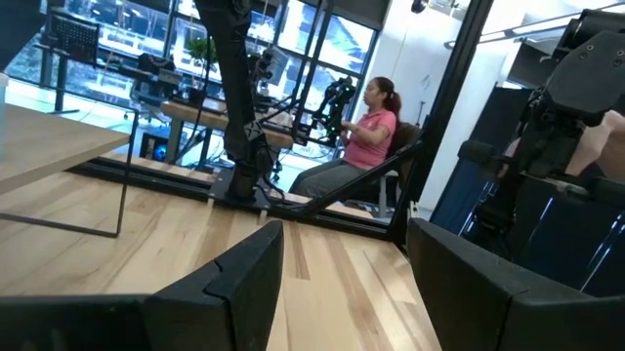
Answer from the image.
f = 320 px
Prompt: What distance is the spot at x=84, y=251 from the camera at?
(1) 15 inches (2) 33 inches
Response: 1

Prompt: What distance is the spot at x=428, y=265 from the camera at?
(1) 4 inches (2) 2 inches
Response: 1

Prompt: What distance is the spot at x=346, y=191 from the camera at?
(1) 14 inches (2) 27 inches (3) 19 inches (4) 10 inches
Response: 2

Prompt: What distance is the spot at x=30, y=18 from the camera at?
(1) 22 inches (2) 47 inches (3) 11 inches
Response: 3

Prompt: What distance is the spot at x=448, y=309 from the camera at?
(1) 2 inches (2) 3 inches
Response: 2

